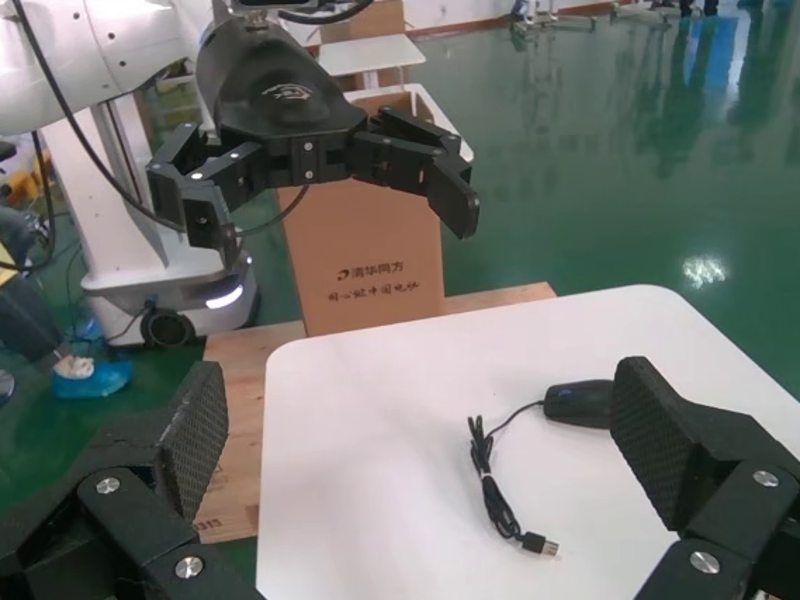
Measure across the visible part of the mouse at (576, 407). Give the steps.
True size ≈ 5.0 cm
Edges: (575, 425), (579, 380)
Size in the image = √((579 − 575)² + (425 − 380)²) = 45 px
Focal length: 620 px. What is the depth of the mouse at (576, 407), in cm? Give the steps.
Depth = focal length × true size / size in the image = 620 × 5.0 / 45 = 68.9 cm
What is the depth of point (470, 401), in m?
0.726
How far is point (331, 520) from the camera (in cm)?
60.5
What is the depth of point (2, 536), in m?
0.091
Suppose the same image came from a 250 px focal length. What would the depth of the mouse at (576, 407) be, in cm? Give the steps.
Depth = focal length × true size / size in the image = 250 × 5.0 / 45 = 27.8 cm
